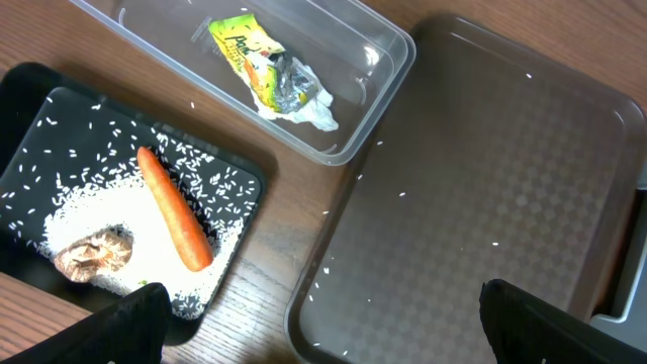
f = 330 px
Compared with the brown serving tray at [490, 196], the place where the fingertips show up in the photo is lower.
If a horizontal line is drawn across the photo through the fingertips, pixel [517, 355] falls below it.
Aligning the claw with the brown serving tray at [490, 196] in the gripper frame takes 7.2 in to the right and 4.0 in down.
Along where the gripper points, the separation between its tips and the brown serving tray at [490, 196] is 9.8 in.
